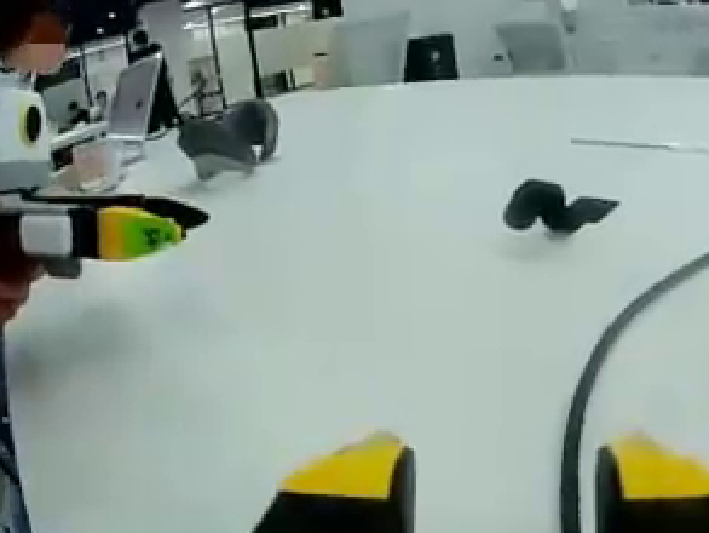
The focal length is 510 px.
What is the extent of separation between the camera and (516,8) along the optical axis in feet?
8.171

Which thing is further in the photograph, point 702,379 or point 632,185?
point 632,185

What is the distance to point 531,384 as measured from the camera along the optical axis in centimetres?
19.4

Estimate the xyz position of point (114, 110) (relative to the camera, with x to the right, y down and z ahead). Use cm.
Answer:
(-71.7, -40.6, 131.2)

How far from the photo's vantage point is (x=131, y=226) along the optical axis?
259mm

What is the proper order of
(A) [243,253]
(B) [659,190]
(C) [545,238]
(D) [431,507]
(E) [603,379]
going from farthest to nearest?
(A) [243,253] > (B) [659,190] > (C) [545,238] > (E) [603,379] > (D) [431,507]

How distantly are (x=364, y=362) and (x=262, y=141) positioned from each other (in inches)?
22.05

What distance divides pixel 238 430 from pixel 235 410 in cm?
1.5

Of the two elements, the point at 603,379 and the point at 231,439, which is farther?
the point at 231,439

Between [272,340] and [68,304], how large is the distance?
0.230 meters

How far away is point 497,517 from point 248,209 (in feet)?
1.426

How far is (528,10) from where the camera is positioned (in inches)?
95.72

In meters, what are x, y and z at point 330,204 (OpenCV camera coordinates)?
(-0.024, -0.057, 0.483)

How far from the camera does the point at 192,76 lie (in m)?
5.511

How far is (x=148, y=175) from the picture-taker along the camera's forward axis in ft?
2.844

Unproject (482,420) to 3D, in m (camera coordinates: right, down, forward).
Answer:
(0.046, 0.059, 0.184)

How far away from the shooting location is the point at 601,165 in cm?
42.4

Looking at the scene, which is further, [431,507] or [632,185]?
[632,185]

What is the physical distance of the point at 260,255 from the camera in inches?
15.60

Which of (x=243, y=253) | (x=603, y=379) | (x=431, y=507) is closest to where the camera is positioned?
(x=431, y=507)

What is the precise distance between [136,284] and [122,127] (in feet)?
3.353

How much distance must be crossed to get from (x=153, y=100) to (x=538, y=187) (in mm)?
1076

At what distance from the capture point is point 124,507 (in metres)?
0.176
